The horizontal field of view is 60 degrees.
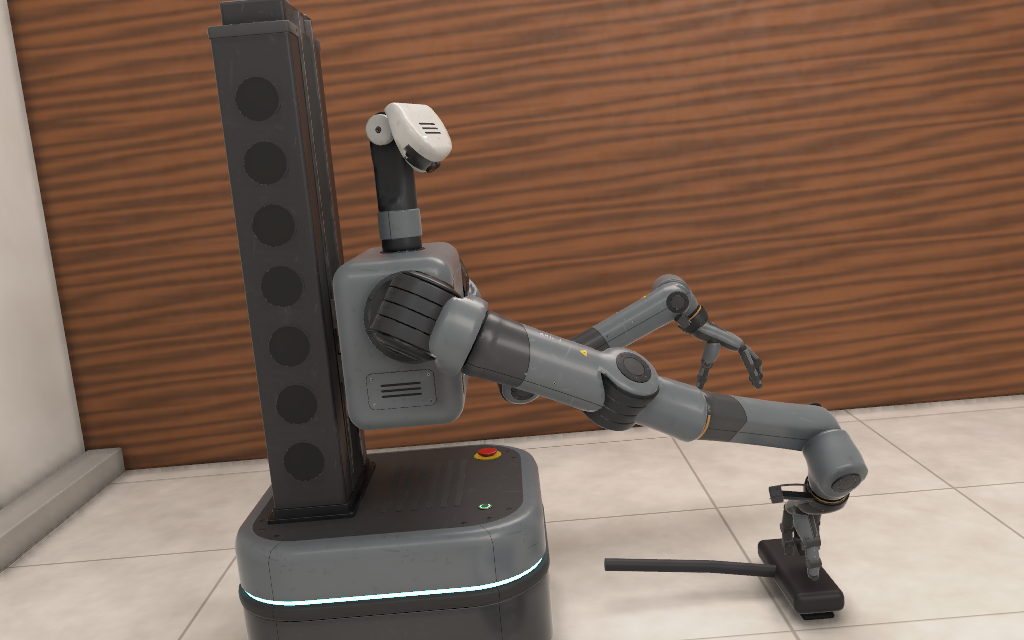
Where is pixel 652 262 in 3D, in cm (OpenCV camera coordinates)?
(37.6, -15.4, 237.9)

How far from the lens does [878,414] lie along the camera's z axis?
2.395 metres

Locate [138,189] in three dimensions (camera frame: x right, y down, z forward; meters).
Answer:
(-0.980, -0.342, 2.333)

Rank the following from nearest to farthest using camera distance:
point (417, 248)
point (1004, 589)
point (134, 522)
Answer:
point (417, 248), point (1004, 589), point (134, 522)

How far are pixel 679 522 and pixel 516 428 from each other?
73.2 cm

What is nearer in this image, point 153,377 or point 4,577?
point 4,577

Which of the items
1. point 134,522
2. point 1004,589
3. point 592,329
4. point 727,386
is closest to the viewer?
point 1004,589

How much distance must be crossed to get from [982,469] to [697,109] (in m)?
1.095

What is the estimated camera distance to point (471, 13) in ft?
7.433

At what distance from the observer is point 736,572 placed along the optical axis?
1.494m

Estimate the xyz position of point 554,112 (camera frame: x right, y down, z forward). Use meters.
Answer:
(0.110, -0.539, 2.310)

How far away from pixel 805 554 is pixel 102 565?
1.392m

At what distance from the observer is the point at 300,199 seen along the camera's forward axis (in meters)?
1.248

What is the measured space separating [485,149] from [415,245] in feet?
3.400

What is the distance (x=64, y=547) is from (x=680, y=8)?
1.943m

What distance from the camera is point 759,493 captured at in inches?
75.76

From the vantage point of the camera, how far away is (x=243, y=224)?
1253 mm

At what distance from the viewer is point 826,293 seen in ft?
7.867

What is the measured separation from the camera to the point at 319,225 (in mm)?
1300

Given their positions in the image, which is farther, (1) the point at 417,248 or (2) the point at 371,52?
(2) the point at 371,52

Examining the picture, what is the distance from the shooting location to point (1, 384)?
82.07 inches

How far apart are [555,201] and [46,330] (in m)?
1.365
